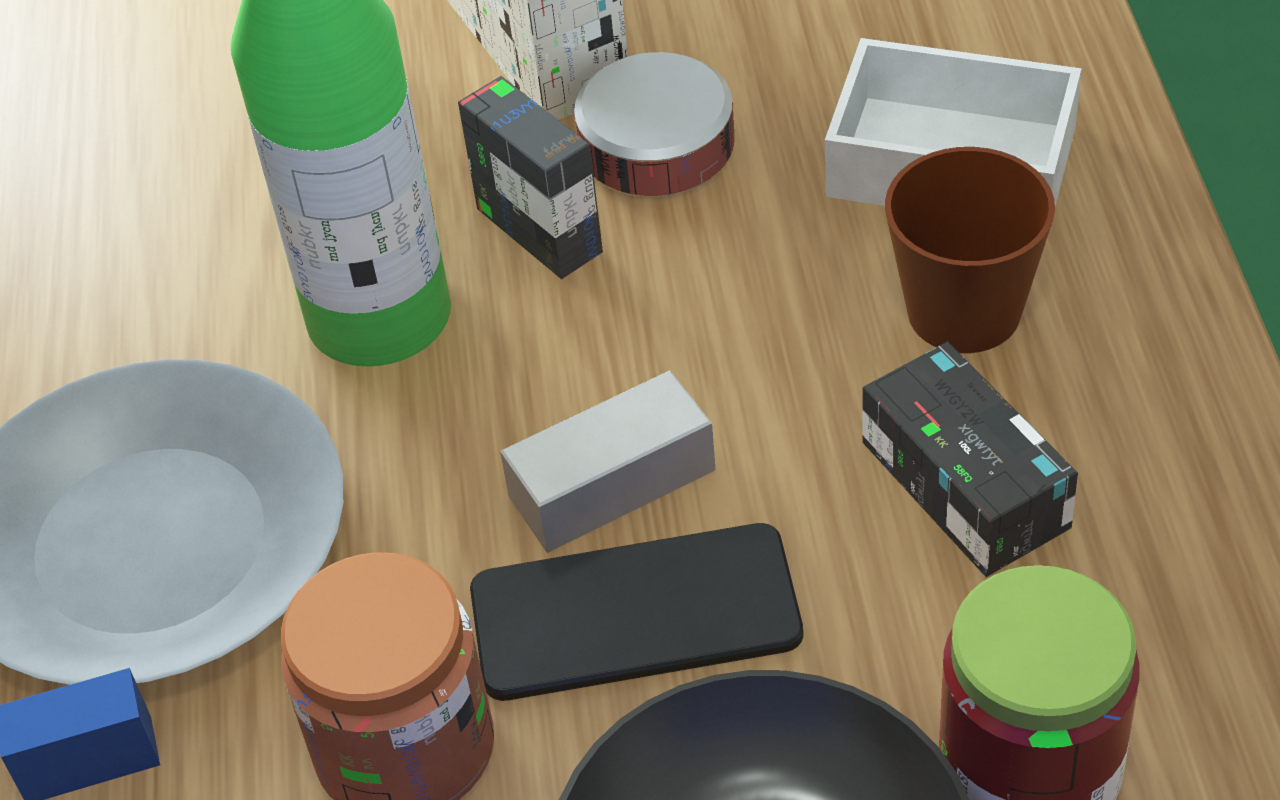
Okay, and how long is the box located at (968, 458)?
about 4.2 inches
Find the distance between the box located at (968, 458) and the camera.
about 40.9 inches
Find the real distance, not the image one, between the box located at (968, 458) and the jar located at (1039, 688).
about 6.7 inches
